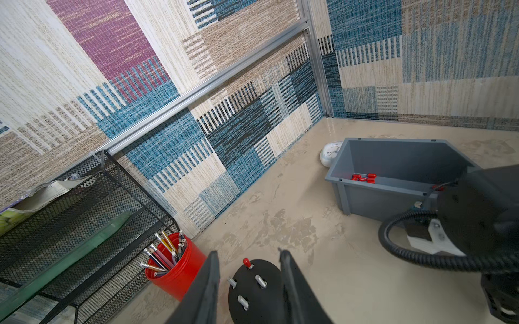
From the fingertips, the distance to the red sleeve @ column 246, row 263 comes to 27.0 cm.
